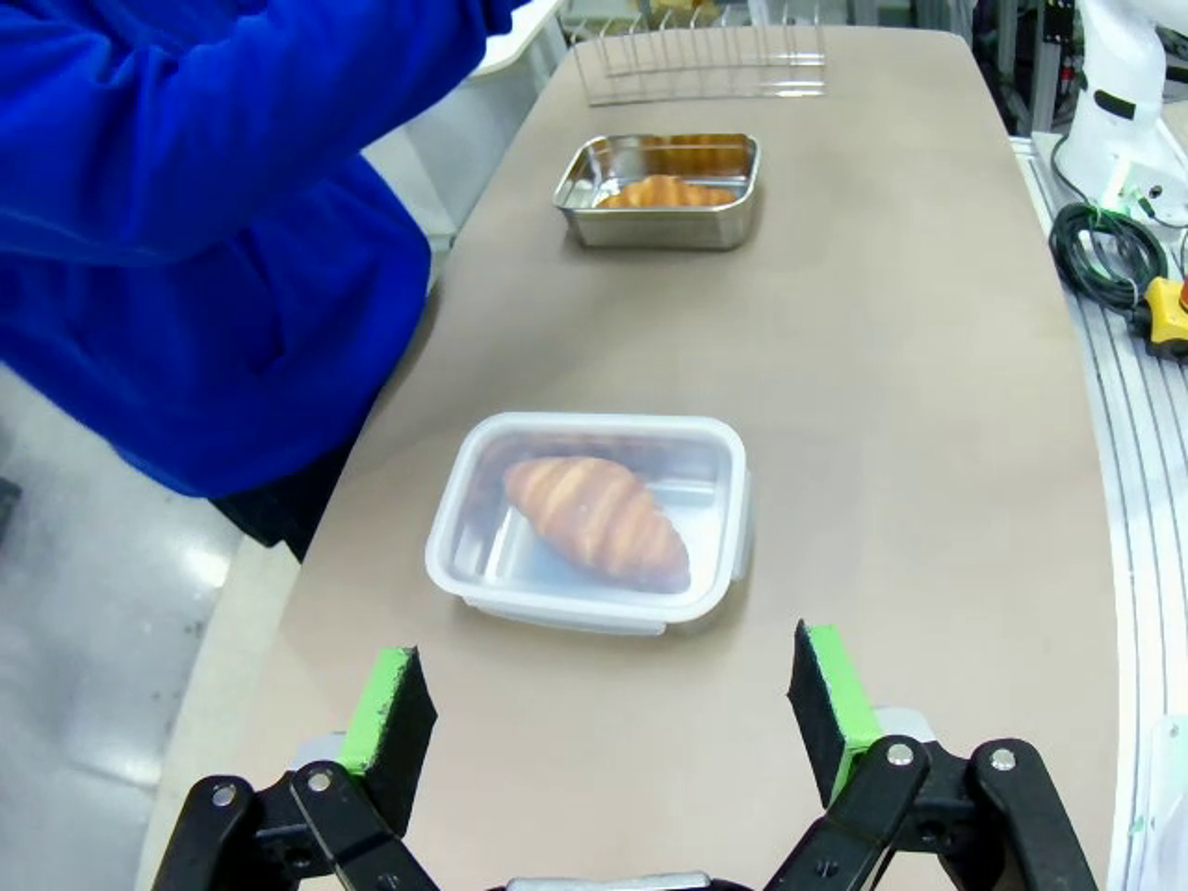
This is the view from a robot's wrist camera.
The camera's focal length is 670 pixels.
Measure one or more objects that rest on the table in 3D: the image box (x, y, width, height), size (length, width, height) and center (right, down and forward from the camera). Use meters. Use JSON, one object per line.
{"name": "clear plastic food container", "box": [425, 414, 325, 221], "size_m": [0.191, 0.132, 0.061], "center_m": [0.003, 0.055, 0.425]}

